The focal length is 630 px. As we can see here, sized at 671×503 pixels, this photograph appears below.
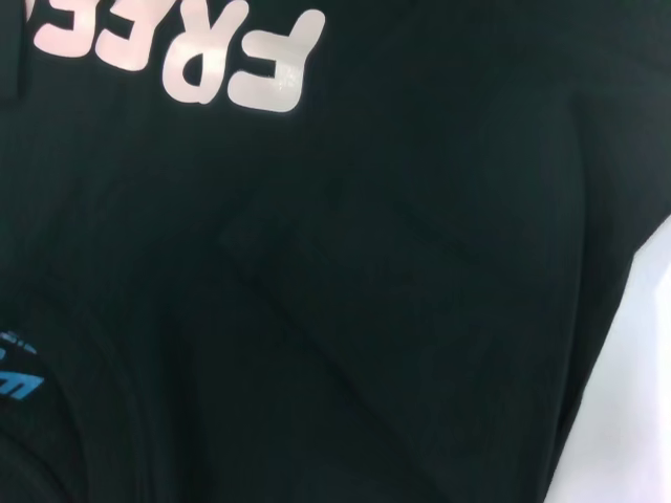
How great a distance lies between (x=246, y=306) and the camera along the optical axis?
240mm

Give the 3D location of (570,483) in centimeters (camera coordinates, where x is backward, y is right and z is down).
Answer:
(-18.9, 6.7, 6.8)

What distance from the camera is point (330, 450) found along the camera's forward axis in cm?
21.5

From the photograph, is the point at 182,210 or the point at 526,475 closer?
the point at 526,475

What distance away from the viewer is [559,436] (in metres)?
0.19

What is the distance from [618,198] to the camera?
0.20 m

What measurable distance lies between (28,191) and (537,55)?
0.23 metres

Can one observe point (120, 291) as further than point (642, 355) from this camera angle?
Yes

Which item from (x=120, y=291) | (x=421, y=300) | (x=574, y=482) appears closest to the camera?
(x=574, y=482)

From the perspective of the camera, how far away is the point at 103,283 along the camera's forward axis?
265 millimetres

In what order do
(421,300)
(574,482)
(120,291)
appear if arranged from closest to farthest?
(574,482), (421,300), (120,291)

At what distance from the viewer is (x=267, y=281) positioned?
0.24 meters

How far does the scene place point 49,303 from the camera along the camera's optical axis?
0.889ft

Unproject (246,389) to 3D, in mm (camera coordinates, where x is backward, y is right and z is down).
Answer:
(-232, -35, 50)

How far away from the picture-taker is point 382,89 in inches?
9.52

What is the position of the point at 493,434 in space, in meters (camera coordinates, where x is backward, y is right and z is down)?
(-0.199, 0.047, 0.057)

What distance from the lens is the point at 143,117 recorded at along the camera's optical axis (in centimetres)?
27.9

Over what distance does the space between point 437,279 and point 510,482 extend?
2.66 inches

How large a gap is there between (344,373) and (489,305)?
5.5 cm

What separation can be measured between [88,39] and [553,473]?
26.9cm

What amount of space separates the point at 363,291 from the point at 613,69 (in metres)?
0.11

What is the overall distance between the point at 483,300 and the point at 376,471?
66 millimetres

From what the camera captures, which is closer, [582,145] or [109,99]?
[582,145]
